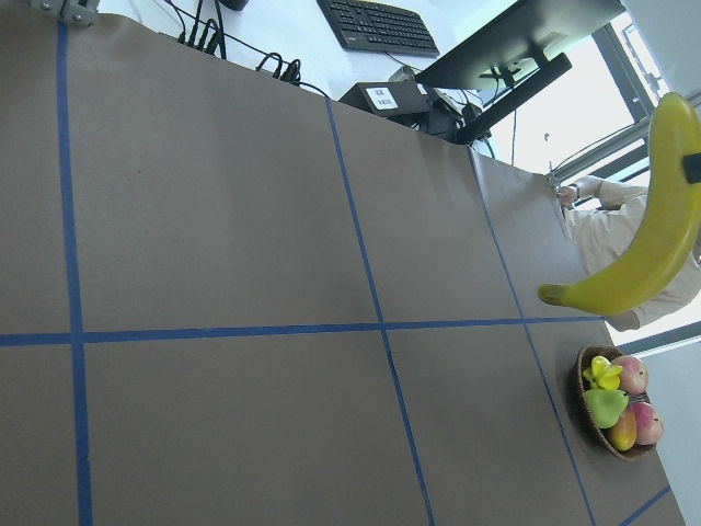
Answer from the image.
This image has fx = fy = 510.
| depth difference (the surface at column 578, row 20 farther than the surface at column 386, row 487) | 44 cm. |
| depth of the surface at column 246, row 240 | 62 cm. |
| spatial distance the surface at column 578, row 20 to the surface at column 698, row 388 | 166 cm. |
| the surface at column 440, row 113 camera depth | 124 cm. |
